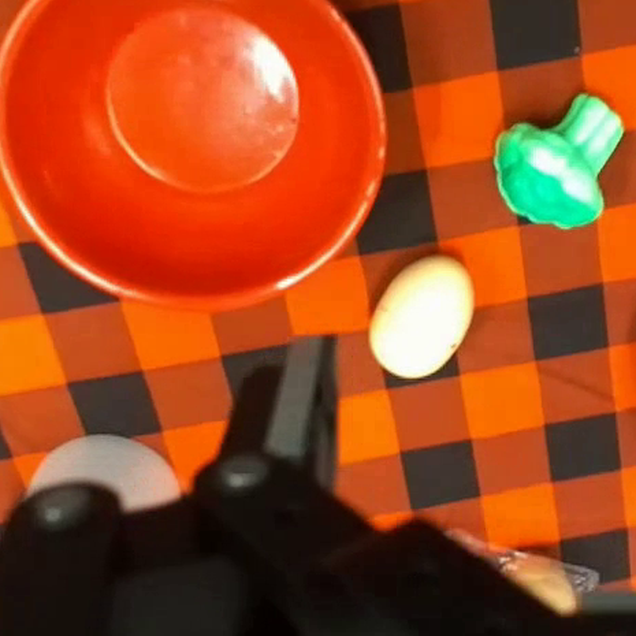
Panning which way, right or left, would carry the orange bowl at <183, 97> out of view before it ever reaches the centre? right
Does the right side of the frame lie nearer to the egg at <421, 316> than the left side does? yes
